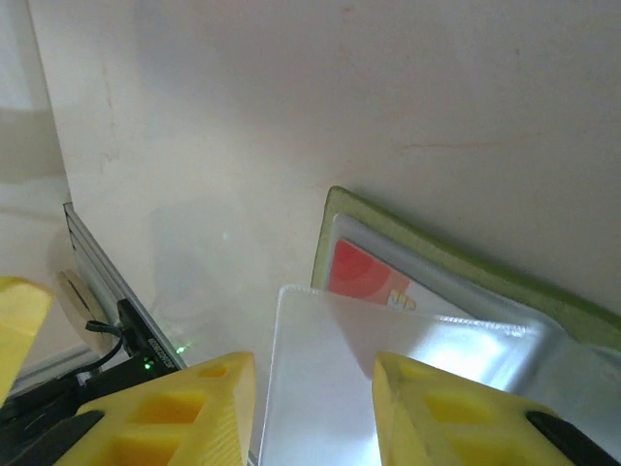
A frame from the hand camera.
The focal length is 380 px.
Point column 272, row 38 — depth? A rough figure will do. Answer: 0.14 metres
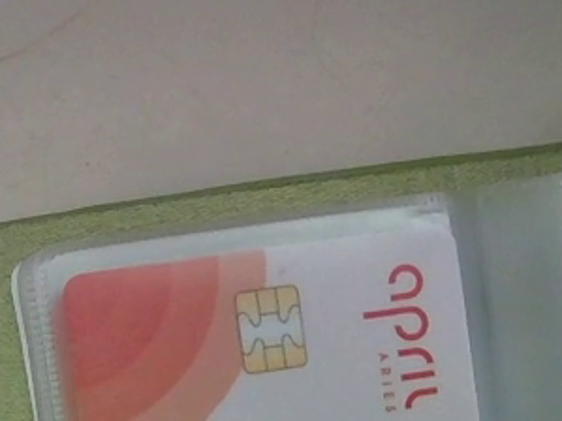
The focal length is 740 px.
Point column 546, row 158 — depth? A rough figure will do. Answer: 0.12 metres
